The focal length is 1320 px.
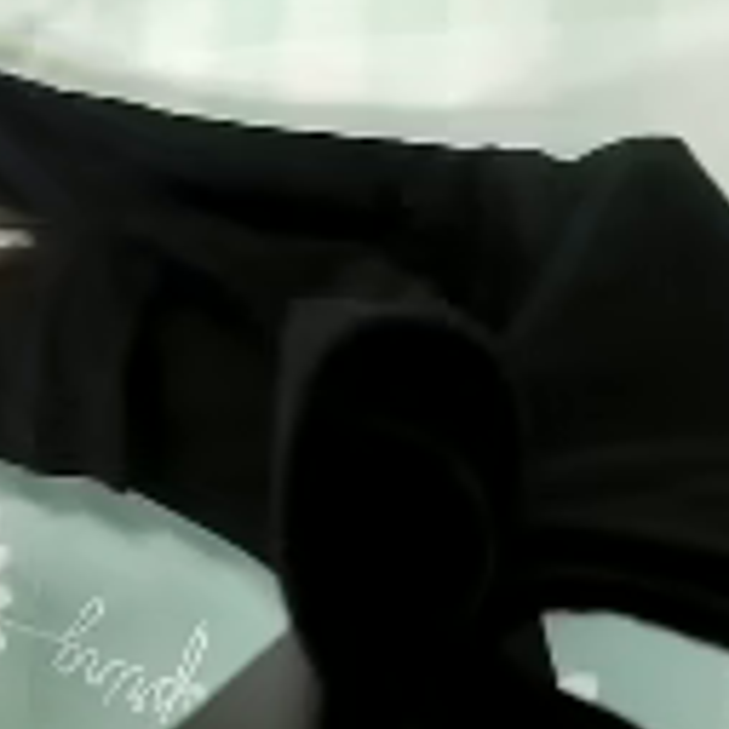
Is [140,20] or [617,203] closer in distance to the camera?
[617,203]

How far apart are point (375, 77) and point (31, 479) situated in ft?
0.802

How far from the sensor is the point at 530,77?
1.374 feet

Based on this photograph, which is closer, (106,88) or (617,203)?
(617,203)

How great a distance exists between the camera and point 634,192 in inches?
15.35

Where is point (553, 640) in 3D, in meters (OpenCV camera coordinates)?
(0.059, 0.086, 0.412)

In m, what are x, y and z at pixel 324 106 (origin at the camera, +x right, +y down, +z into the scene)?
(-0.015, -0.093, 0.476)

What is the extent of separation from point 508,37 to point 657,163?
0.071 m

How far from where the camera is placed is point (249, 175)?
48.3cm

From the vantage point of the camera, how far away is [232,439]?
19.37 inches

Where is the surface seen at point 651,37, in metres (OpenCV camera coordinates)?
(0.085, -0.097, 0.391)

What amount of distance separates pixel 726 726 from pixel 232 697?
0.875 ft

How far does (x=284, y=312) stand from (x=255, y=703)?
32.3cm

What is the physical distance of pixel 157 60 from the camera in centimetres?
53.3

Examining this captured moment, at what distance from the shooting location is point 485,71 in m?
0.430

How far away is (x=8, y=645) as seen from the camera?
58.8 cm

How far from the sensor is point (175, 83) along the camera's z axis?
526mm

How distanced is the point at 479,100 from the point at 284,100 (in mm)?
89

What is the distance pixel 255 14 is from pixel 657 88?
0.175 metres

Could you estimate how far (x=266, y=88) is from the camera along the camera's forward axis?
494 mm
